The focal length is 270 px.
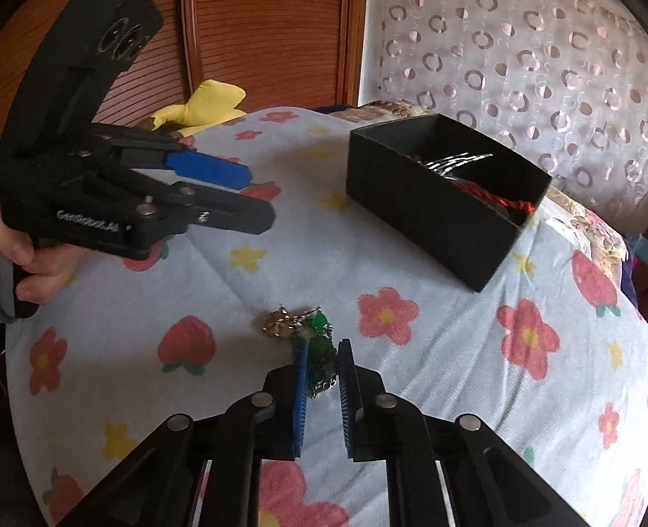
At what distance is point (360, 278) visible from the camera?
157 millimetres

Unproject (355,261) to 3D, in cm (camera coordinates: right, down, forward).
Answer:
(1.9, -0.1, 16.6)

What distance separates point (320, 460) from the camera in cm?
9.3

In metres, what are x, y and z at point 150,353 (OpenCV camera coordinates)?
(-0.095, 0.047, 0.121)

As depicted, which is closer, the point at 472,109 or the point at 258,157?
the point at 258,157

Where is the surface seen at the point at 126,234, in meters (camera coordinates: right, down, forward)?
(-0.069, -0.011, 0.077)

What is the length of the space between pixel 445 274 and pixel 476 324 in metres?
0.038

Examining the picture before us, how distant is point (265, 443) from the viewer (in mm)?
61

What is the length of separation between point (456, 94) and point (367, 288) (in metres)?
1.986

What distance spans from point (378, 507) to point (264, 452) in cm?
6.5

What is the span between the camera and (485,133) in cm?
148.8

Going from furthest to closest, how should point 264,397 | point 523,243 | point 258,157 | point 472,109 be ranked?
point 472,109 > point 258,157 > point 523,243 > point 264,397

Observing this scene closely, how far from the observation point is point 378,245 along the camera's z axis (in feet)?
0.576

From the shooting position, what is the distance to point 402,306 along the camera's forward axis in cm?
14.5

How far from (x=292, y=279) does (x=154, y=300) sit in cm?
8.8

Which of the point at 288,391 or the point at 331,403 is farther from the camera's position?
the point at 331,403

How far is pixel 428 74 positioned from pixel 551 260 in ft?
6.465

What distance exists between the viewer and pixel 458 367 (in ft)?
0.395

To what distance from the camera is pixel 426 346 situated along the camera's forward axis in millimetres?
129

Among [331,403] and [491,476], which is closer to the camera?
[491,476]

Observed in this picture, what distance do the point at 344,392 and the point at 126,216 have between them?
9.5 cm

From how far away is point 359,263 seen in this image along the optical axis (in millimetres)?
165

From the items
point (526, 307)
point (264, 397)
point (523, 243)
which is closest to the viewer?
point (264, 397)
